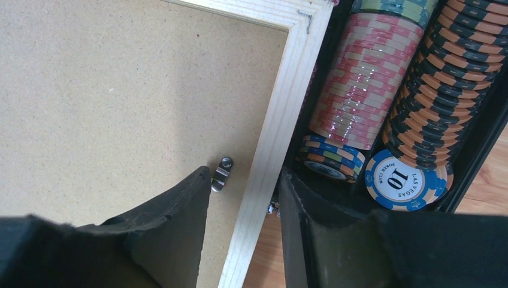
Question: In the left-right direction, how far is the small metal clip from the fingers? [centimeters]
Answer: Probably 1.2 cm to the left.

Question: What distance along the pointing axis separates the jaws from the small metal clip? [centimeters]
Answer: Something like 0.7 cm.

